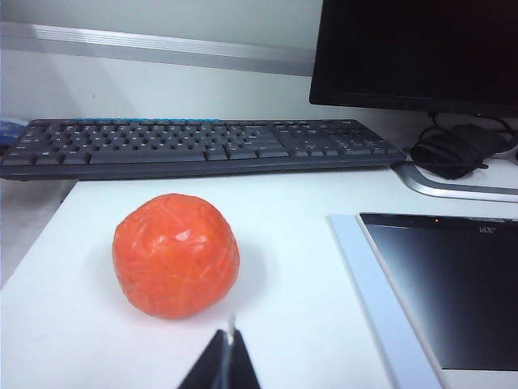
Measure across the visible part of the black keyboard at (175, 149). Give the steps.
True span: about 43.2 cm
Edge pixels: (8, 149), (398, 149)
Apparent span = 398 - 8 = 390 px
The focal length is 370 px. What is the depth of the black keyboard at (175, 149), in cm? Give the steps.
Distance = focal length * true span / apparent span = 370 * 43.2 / 390 = 41.0 cm
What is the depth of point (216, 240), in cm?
20.7
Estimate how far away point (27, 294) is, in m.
0.235
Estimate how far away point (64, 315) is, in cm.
22.4
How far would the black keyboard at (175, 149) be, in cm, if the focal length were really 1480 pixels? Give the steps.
Distance = focal length * true span / apparent span = 1480 * 43.2 / 390 = 163.9 cm
